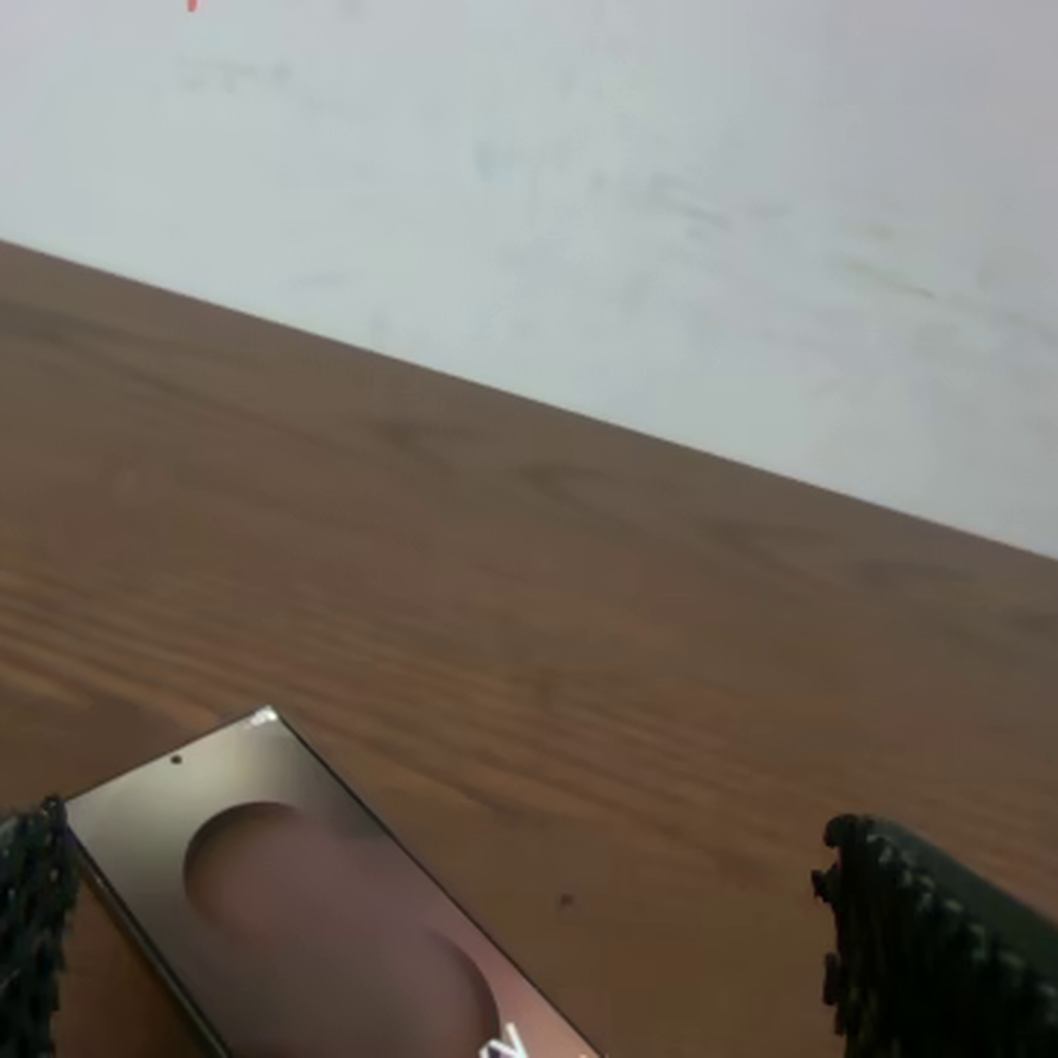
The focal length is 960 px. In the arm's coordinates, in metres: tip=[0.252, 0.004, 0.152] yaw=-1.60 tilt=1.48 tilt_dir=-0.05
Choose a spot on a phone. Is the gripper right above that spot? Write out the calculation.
Phone: at (312, 903)
Spot straight below the gripper: below the image
Error right in the image ≈ 0.000 m
Error up in the image ≈ 0.106 m
Image right, in the arm's axes = (cos(yaw), sin(yaw)) = (cos(-1.60), sin(-1.60)) = (-0.029, -1.000)
Image up, in the arm's axes = (-sin(yaw), cos(yaw)) = (1.000, -0.029)
Move = error right × image right + error up × image up = 0.000 × (-0.029, -1.000) + 0.106 × (1.000, -0.029) = (0.106, -0.003) m
Target = tip + move = (0.252, 0.004) + (0.106, -0.003) = (0.358, 0.001) m
Distance to move = √(0.106² + (-0.003)²) = 0.106 m
Lined up (within 0.02 m)? 0.106 ≥ 0.02, so no
